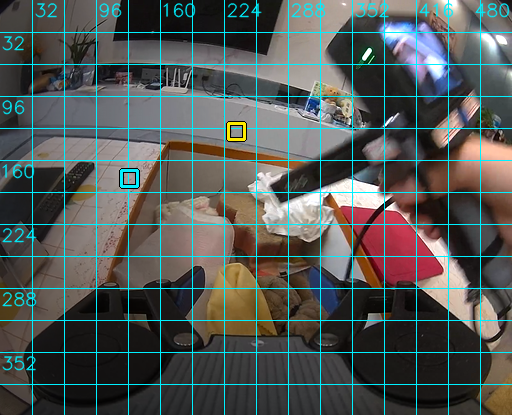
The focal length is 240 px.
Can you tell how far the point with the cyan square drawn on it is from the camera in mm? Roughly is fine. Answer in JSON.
{"result_mm": 396}

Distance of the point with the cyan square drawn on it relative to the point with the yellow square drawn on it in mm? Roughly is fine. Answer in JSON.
{"result_mm": 1357}

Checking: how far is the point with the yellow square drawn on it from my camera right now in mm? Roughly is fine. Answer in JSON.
{"result_mm": 1644}

